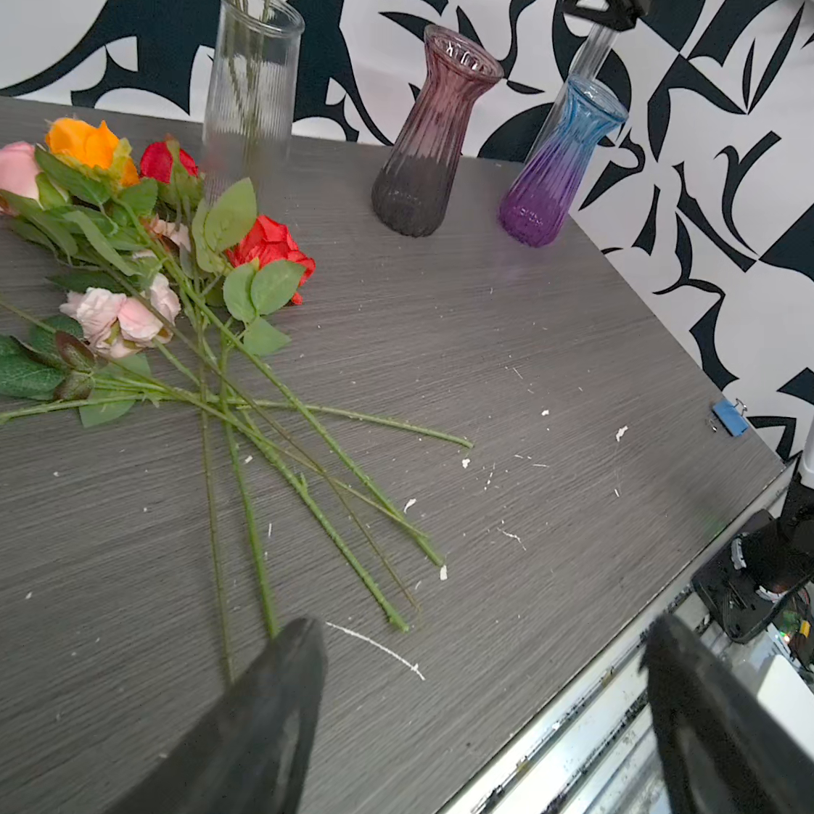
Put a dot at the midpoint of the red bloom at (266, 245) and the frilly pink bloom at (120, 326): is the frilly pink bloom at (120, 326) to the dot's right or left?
left
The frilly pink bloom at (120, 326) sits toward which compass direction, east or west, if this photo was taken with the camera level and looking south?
east
